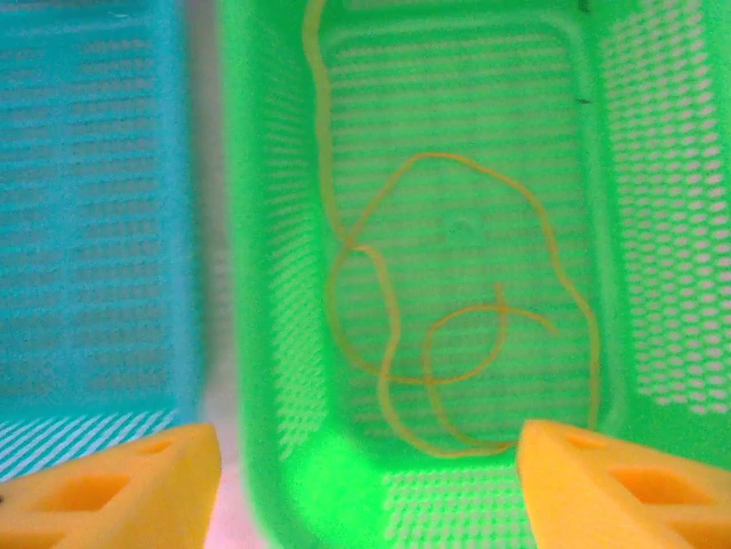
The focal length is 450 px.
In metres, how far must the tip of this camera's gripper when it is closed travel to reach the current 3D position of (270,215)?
0.161

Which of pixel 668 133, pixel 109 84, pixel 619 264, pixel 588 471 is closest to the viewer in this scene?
pixel 588 471

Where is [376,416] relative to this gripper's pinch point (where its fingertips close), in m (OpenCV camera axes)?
(0.009, 0.059, 0.208)

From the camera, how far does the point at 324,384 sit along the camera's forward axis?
11.56 inches

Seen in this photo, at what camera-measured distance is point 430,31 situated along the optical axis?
313 millimetres

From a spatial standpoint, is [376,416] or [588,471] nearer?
[588,471]

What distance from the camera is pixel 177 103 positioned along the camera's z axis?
21.5 centimetres

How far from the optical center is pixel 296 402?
248 millimetres

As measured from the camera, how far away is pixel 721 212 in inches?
8.86

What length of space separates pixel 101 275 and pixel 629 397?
364mm

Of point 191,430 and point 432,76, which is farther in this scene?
point 432,76

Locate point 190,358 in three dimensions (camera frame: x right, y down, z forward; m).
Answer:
(-0.079, 0.038, 0.209)

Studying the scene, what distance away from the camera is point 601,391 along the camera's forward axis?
298 millimetres

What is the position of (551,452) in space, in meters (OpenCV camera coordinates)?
(0.034, 0.031, 0.078)

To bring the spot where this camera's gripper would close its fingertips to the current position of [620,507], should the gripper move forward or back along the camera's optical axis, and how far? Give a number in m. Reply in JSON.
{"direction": "back", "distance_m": 0.033}

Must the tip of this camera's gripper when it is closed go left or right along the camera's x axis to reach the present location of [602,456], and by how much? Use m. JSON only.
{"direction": "right", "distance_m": 0.038}

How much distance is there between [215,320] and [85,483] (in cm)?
24.3

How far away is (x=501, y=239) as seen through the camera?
0.306 metres

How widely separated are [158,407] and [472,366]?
21.2 centimetres

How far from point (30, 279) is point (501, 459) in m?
0.342

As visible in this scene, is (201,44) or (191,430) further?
(201,44)

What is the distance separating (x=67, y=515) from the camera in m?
0.060

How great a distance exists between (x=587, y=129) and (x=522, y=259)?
3.97 inches

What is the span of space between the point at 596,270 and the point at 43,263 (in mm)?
379

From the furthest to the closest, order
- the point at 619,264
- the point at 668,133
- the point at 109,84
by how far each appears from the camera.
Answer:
the point at 109,84, the point at 619,264, the point at 668,133

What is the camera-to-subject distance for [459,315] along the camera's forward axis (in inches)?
11.90

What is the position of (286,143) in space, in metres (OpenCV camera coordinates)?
(-0.043, -0.077, 0.261)
